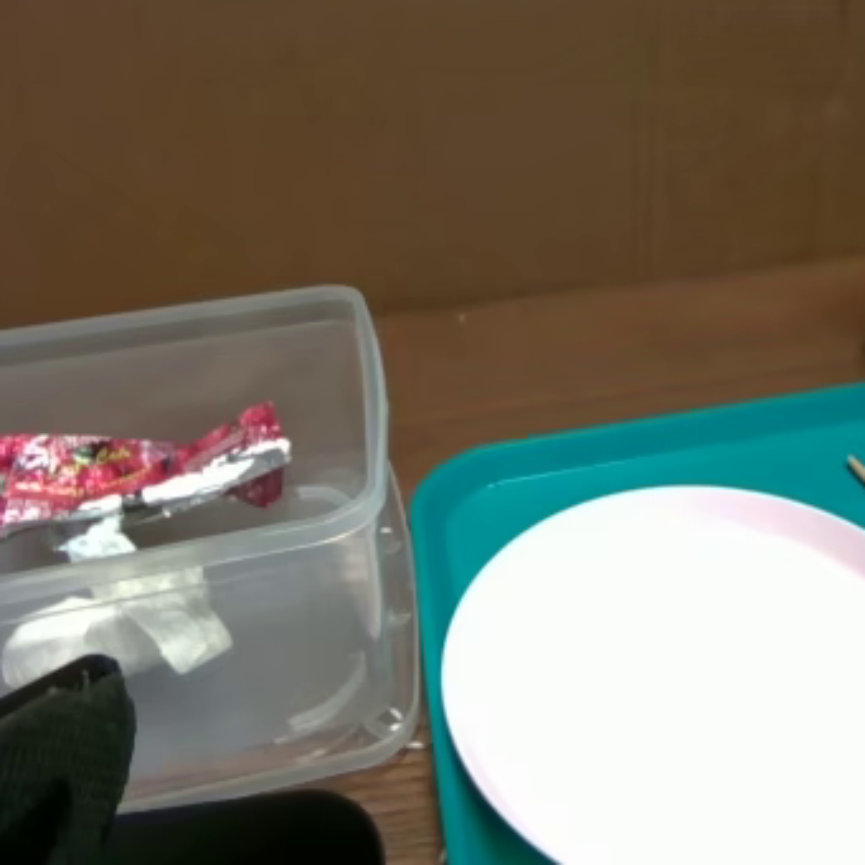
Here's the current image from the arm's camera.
- How much reach is still needed along the approach axis to get level with the plate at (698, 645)?
- Roughly 6.7 inches
- how much left or right till im lined up with the plate
- Right: 2.5 inches
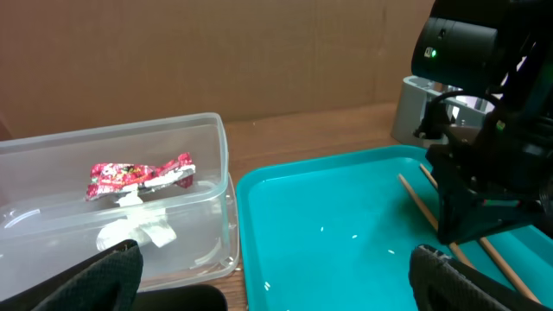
- How much reach is still needed along the approach axis to get level with the chopstick at (486, 245)?
- Roughly 5.7 inches
- how much left or right till im lined up with the chopstick at (486, 245)
- Right: 8.4 inches
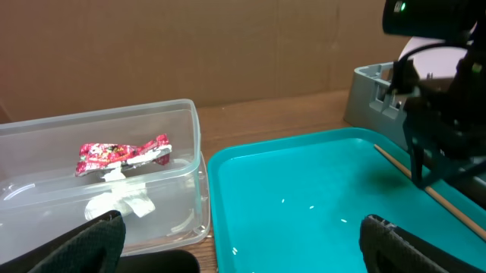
- How much reach is still needed along the approach axis to get level with the chopstick?
- Roughly 5.4 inches
- how much left or right till im lined up with the chopstick
- Right: 10.1 inches
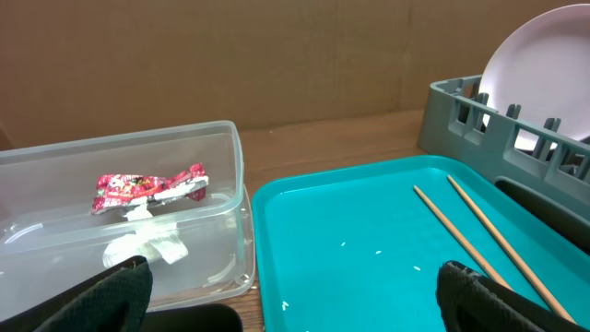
- How much reach is still needed along the approach axis to get level with the chopstick at (546, 294)?
- Roughly 4.3 inches
- how much left or right till im lined up with the chopstick at (546, 294)
- Right: 8.5 inches
